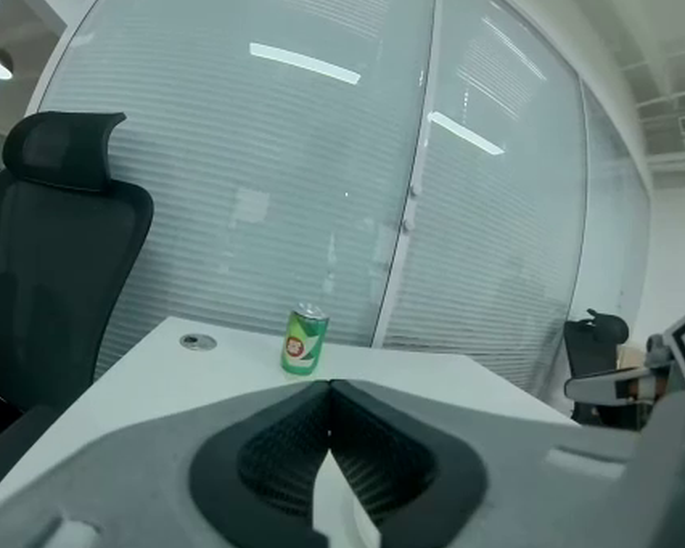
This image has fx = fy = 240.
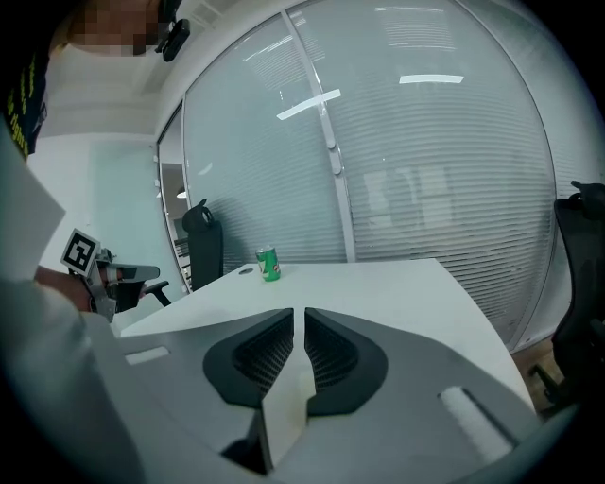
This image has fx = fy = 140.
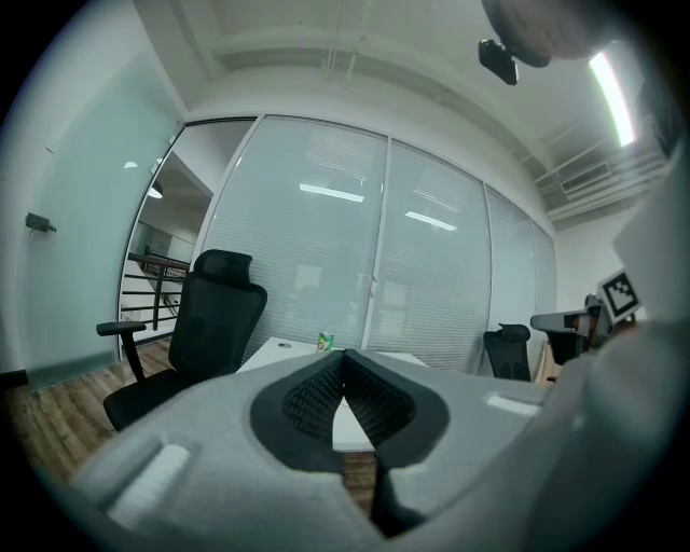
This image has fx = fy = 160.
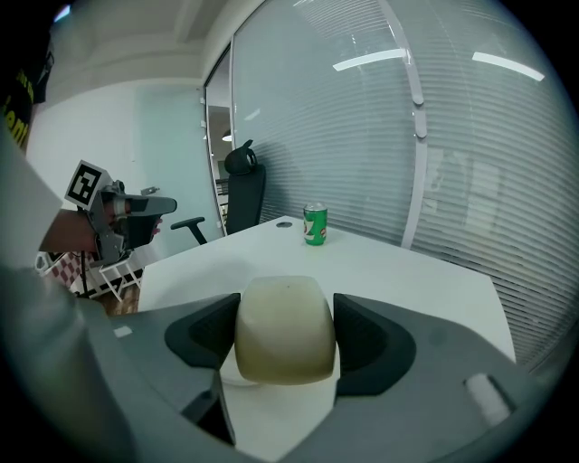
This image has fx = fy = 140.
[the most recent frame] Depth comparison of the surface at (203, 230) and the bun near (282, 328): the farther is the surface at (203, 230).
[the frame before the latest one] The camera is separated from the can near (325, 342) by 26.3 inches.
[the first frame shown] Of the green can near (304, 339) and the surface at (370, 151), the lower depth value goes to the green can near (304, 339).
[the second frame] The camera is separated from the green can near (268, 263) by 17.2 inches.
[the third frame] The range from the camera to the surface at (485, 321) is 42.9 inches.
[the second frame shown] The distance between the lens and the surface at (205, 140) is 28.4 inches.
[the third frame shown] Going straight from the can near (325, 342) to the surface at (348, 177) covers 40.0 inches.
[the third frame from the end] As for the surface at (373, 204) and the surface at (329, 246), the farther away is the surface at (329, 246).
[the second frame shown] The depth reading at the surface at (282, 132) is 20.5 inches.
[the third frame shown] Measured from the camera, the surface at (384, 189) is 40.8 inches away.
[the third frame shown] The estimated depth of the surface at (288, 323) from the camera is 33.9 inches.
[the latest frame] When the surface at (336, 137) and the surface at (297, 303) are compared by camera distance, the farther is the surface at (336, 137).
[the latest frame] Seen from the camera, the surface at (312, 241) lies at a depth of 14.8 inches.
